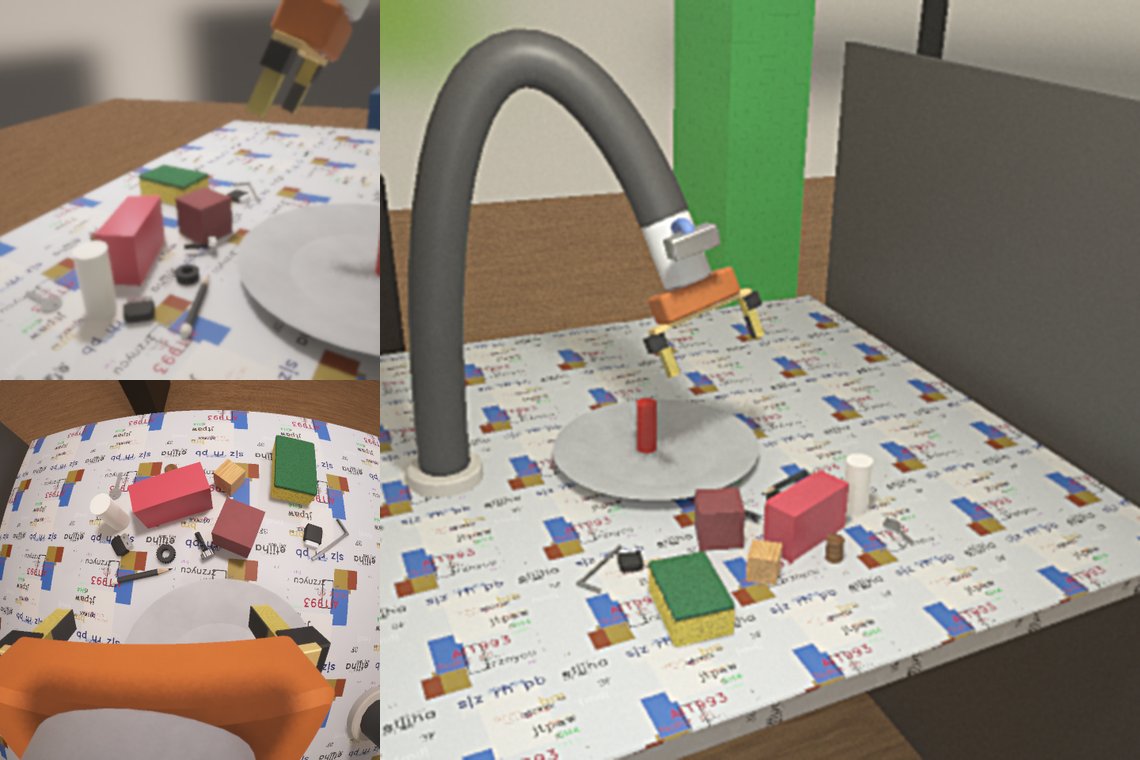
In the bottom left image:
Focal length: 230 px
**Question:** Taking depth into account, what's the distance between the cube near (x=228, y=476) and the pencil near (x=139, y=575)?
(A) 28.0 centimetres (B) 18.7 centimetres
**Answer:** B

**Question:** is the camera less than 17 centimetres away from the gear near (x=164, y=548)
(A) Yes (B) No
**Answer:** B

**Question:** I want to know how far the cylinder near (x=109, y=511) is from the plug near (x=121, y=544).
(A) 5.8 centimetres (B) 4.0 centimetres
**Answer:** A

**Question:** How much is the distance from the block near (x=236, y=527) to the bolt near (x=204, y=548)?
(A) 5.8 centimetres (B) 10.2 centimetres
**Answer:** A

